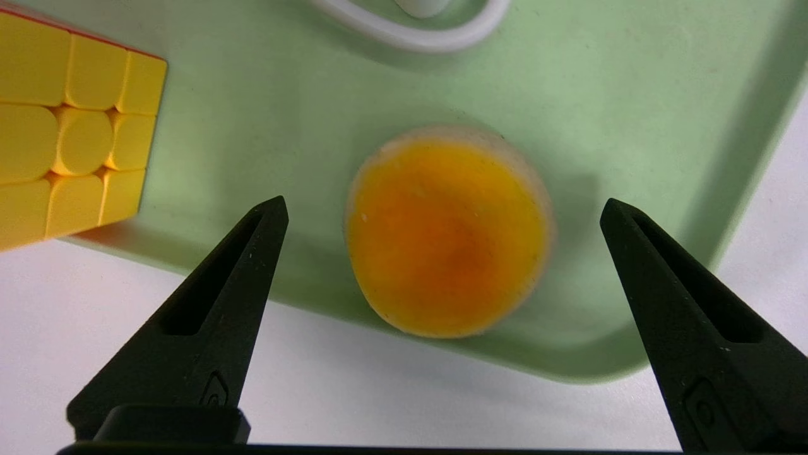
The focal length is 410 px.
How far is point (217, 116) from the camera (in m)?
0.14
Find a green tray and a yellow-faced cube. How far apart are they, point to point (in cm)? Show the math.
Green tray: pixel (631, 82), depth ≈ 12.9 cm
Yellow-faced cube: pixel (76, 127), depth ≈ 10.6 cm
Difference in the image plane ≈ 15.8 cm
Depth difference = 12.9 - 10.6 = 2.3 cm
Distance = √(difference in the image plane² + depth difference²) = √(15.8² + 2.3²) = 16.0 cm
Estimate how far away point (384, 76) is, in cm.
13.4
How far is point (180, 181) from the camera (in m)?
0.14
